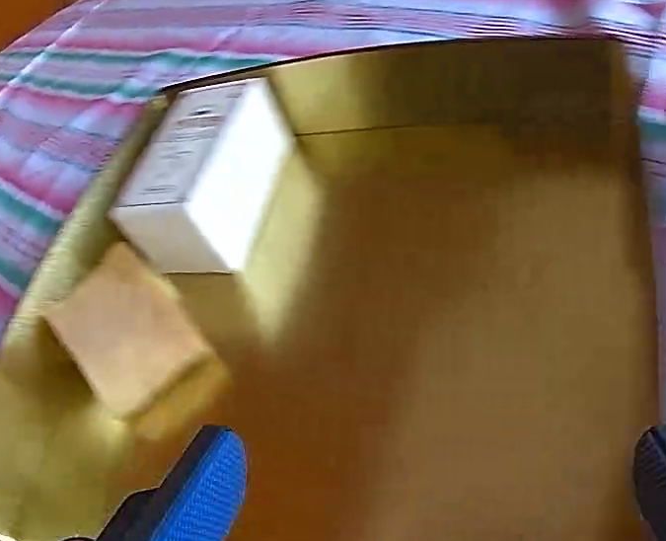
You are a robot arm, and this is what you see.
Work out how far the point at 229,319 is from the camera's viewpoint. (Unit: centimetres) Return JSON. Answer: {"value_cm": 28.6}
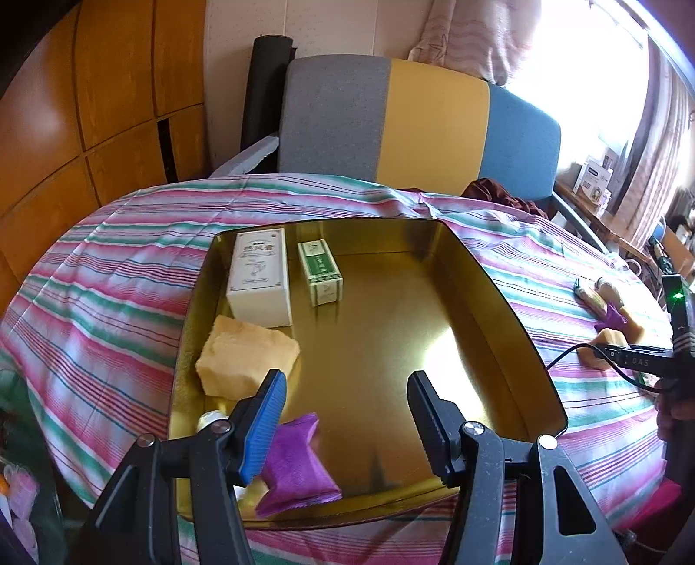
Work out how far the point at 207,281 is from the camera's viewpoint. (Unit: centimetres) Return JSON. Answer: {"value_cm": 23.0}
